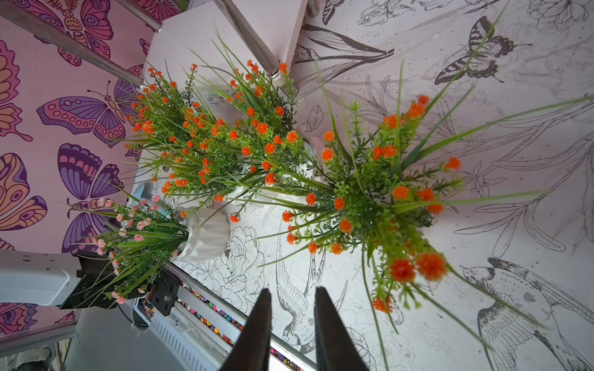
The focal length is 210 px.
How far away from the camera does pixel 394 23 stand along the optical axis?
0.318 metres

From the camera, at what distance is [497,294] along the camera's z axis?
0.685 ft

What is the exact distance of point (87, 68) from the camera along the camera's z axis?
1.853ft

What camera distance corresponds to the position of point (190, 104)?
34.1 centimetres

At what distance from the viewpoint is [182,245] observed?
350 millimetres

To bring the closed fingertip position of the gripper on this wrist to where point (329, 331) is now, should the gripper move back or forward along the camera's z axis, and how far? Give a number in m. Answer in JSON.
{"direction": "back", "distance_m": 0.026}

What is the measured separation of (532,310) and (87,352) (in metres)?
0.908

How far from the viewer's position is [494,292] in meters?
0.210

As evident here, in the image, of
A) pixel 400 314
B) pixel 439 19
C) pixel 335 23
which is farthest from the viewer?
pixel 335 23

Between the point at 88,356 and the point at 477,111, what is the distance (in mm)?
957

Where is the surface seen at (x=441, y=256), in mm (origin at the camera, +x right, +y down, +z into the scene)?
(57, 27, 80)

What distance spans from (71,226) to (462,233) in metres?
0.891

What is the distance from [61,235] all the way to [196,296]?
1.585 feet

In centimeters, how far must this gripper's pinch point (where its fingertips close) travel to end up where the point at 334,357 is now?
3.7

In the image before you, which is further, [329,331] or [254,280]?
[254,280]

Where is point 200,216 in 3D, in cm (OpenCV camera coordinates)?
(-15.6, 5.6, 36.2)

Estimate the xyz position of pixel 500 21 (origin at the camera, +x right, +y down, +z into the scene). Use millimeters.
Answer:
(253, -181, 252)

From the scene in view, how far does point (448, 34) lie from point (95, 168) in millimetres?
866

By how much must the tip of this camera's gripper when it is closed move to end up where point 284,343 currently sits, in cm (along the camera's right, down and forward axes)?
(-1.1, 17.1, 21.2)

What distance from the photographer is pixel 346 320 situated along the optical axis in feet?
0.893

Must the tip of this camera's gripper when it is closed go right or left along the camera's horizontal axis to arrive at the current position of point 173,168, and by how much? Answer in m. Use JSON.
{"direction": "left", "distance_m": 0.144}

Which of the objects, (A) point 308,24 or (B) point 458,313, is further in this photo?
(A) point 308,24

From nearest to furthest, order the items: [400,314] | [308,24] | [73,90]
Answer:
[400,314] → [308,24] → [73,90]

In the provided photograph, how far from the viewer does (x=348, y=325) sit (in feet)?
0.884

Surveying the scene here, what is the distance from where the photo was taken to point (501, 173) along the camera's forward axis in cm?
22.5

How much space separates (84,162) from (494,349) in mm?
897

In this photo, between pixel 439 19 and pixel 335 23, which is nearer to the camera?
pixel 439 19
